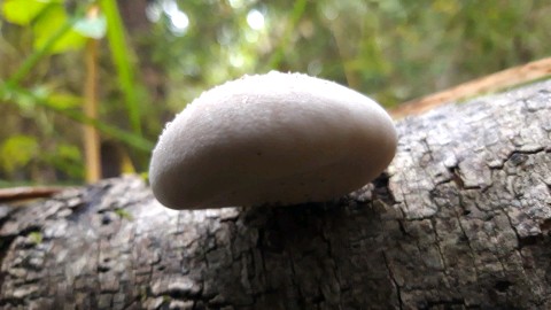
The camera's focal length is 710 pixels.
What's the z-distance of the fungus cap seen at column 271, row 145 from the camera? In inches, please. 5 inches from the camera.
In the real world, how long is the fungus cap seen at column 271, row 145? In inches, please. It's about 2 inches long.
